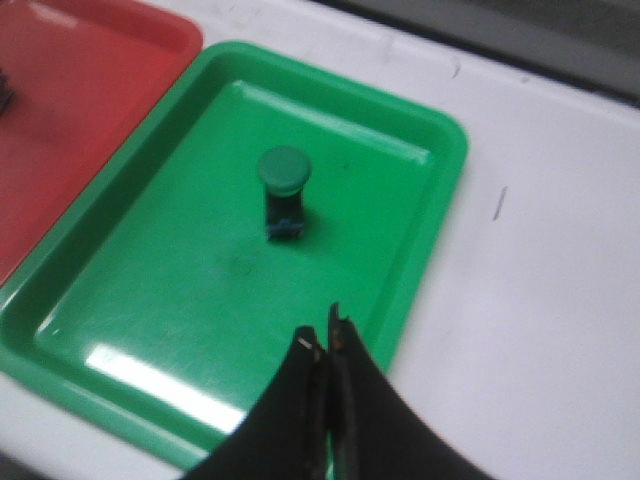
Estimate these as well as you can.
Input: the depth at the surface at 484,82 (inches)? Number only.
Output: 19.8
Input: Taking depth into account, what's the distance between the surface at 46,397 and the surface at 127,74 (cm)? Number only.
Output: 30.6
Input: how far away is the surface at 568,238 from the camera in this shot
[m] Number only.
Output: 0.416
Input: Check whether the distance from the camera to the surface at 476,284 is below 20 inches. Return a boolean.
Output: true
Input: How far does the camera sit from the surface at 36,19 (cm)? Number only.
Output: 50.6
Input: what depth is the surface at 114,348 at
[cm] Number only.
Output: 34.3
